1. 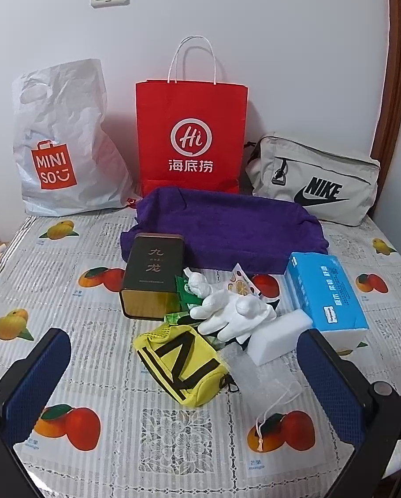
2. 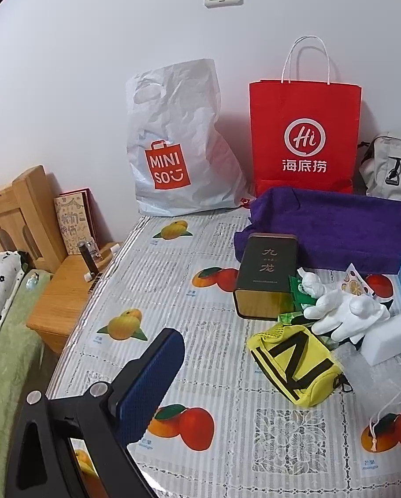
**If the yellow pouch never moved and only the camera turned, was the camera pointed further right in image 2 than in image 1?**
No.

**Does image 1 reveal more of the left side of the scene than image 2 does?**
No.

